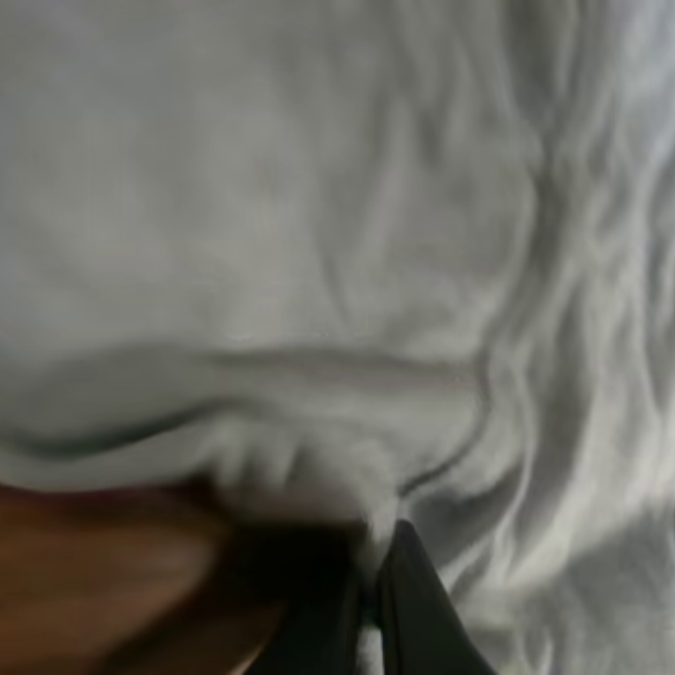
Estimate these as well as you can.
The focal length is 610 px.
**Question:** Please give the horizontal and the vertical move that line up the jaws with the grey garment at (x=484, y=269).
**Answer:** 2.3 centimetres right, 3.0 centimetres up

**Question:** Along the approach axis only, how far from the fingertips to the grey garment at (x=484, y=269)?
**Answer:** 4.7 centimetres

